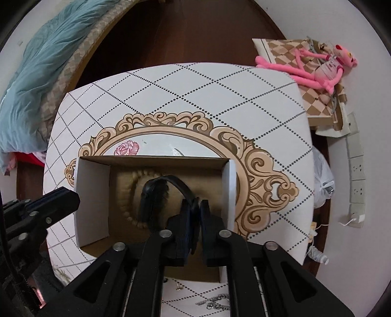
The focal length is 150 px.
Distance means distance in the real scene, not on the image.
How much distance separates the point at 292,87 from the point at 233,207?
239 millimetres

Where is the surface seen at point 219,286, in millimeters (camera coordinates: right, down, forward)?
(38, 179, 169)

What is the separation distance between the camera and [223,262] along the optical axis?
2.68 inches

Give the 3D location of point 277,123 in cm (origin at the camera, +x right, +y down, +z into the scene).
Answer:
(12.5, -6.3, 19.5)

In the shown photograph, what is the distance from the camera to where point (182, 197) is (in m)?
0.191

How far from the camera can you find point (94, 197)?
168mm

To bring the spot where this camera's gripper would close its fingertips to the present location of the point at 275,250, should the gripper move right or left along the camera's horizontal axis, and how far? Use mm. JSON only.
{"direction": "right", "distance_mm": 42}

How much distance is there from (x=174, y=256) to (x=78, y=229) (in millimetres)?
151

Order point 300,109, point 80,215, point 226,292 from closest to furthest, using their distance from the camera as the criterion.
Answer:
point 80,215 → point 226,292 → point 300,109

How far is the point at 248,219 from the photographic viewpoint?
181 millimetres

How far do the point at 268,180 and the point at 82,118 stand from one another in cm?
35.6

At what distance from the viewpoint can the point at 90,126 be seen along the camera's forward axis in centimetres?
23.2

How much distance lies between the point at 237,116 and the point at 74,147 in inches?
12.12

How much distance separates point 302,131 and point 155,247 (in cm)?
24.4

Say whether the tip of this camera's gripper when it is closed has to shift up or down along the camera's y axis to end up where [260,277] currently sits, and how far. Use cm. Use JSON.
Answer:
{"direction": "down", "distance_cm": 2.3}

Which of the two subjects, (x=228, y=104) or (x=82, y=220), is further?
(x=228, y=104)

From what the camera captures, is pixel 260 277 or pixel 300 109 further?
pixel 300 109

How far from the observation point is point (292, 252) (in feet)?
0.537

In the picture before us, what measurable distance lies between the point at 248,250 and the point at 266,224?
138 millimetres

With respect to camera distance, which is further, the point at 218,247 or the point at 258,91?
the point at 258,91

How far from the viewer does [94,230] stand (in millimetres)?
160

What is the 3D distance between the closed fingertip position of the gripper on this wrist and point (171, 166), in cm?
7.9

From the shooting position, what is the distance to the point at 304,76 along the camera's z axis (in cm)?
41.1

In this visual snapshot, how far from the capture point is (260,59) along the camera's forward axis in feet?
1.433

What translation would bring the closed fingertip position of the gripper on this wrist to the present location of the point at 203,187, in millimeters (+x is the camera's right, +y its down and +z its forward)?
(10, -9, 61)

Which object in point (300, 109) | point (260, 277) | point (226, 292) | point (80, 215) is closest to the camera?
point (260, 277)

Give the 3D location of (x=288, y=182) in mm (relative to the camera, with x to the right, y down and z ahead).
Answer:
(133, 23, 181)
